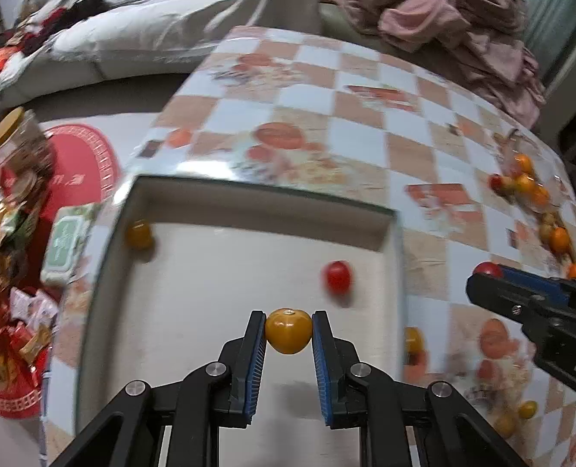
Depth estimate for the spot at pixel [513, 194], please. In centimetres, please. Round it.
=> Roughly 26 centimetres.
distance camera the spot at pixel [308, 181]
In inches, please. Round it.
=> About 9 inches.
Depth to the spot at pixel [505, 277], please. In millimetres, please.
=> 121 millimetres, roughly.
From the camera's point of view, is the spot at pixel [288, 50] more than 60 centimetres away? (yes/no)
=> no
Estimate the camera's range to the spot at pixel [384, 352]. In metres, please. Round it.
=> I'd estimate 0.17 metres.
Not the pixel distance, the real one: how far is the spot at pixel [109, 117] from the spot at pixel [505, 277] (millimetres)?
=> Just about 1479 millimetres.
